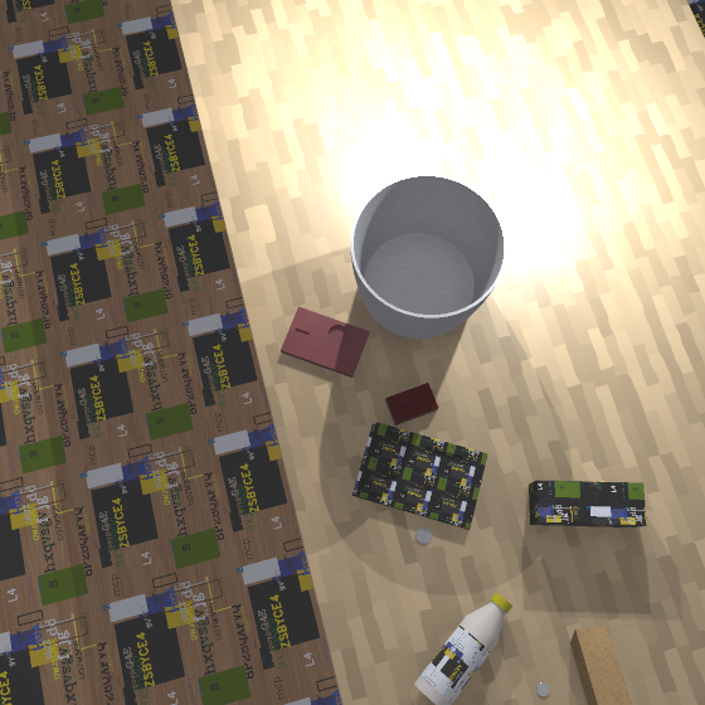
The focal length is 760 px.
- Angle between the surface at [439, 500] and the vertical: 90°
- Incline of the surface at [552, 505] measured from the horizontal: 0°
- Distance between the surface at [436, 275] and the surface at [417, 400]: 8.7in
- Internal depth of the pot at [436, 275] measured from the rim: 6.2in
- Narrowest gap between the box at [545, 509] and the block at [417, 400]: 7.0in
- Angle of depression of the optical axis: 74°
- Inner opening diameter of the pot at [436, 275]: 8.6in
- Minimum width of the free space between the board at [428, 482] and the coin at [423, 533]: 0.6in
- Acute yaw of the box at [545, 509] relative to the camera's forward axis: 90°
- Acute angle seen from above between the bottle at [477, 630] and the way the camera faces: 39°
